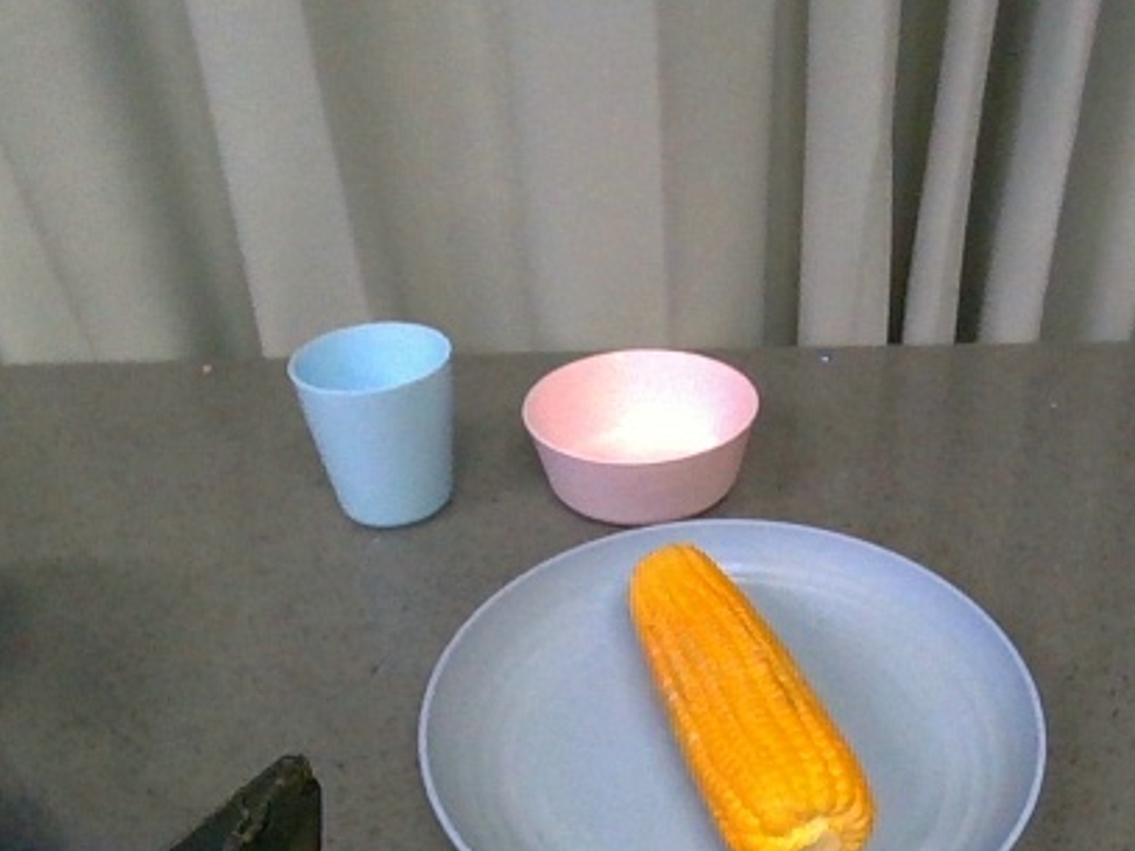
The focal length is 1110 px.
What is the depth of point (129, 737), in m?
0.43
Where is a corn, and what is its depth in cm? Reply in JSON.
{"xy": [748, 712], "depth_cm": 37.0}
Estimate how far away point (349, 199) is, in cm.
65.5
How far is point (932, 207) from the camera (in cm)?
66.9
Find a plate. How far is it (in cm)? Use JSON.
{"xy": [570, 813], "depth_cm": 38.8}
